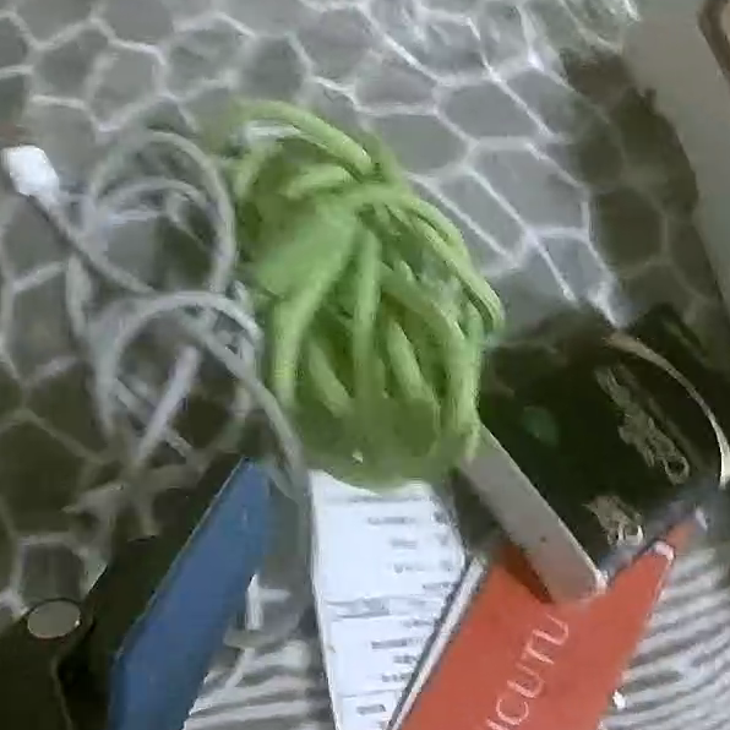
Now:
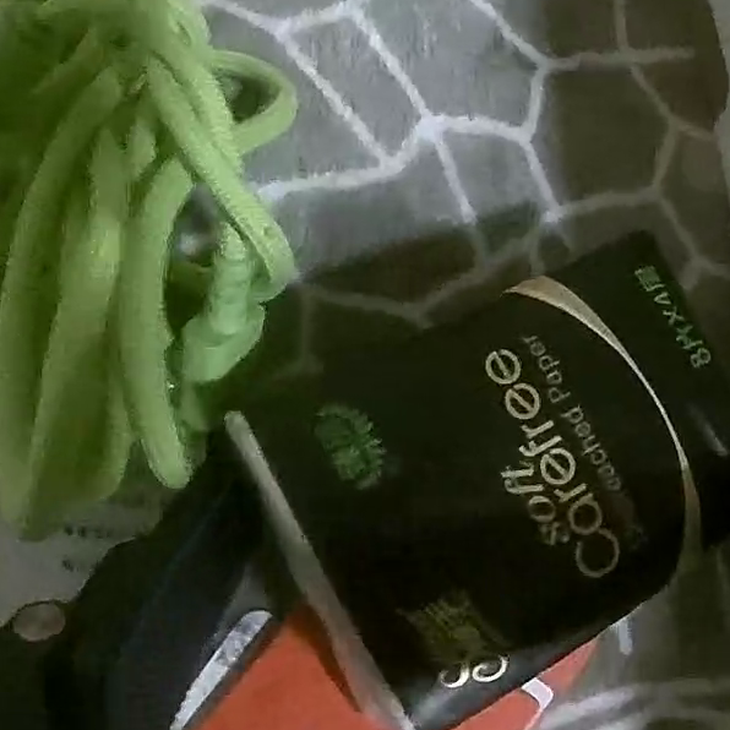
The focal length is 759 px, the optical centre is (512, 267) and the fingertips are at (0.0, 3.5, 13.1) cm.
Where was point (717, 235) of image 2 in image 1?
[704, 280]
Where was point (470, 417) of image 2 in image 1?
[597, 406]
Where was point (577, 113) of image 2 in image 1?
[610, 217]
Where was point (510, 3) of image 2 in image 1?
[556, 152]
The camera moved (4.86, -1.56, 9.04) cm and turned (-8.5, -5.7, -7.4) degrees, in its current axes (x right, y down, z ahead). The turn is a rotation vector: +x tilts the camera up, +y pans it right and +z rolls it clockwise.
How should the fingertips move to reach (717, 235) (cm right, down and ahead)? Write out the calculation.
Match in image 1: (704, 280)
Lens distortion: small
Without the rotation = (704, 280) rotated by (8.5, 5.7, 7.4) degrees = (792, 196)
Disparity in x = 792 - 717 = 75 px
Pixels from centre = 792 - 512 = 280 px
Depth = (focal length × move right - pixels from centre × move ahead) / disparity = (759 × 4.86 - 280 × 9.04) / 75 = (3688.74 - 2531.2) / 75 = 1157.54 / 75 = 15.4 cm
Right of the camera = (x - centre x) × depth / focal length = (717 - 512) × 15.4 / 759 = 4.2 cm
Down from the camera = (y - centre y) × depth / focal length = (235 - 267) × 15.4 / 759 = -0.6 cm
Offset = (right, down, depth) - fingertips = (4.2, -0.6, 15.4) - (0.0, 3.5, 13.1) = (4.2, -4.1, 2.3) cm
Between the fingers? no
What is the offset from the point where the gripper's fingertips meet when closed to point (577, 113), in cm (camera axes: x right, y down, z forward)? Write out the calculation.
Match in image 1: (610, 217)
Lens distortion: small
Without the rotation = (610, 217) rotated by (8.5, 5.7, 7.4) degrees = (704, 119)
Disparity in x = 704 - 577 = 127 px
Pixels from centre = 704 - 512 = 192 px
Depth = (focal length × move right - pixels from centre × move ahead) / disparity = (759 × 4.86 - 192 × 9.04) / 127 = (3688.74 - 1735.68) / 127 = 1953.06 / 127 = 15.4 cm
Right of the camera = (x - centre x) × depth / focal length = (577 - 512) × 15.4 / 759 = 1.3 cm
Down from the camera = (y - centre y) × depth / focal length = (113 - 267) × 15.4 / 759 = -3.1 cm
Offset = (right, down, depth) - fingertips = (1.3, -3.1, 15.4) - (0.0, 3.5, 13.1) = (1.3, -6.6, 2.3) cm
Between the fingers? no
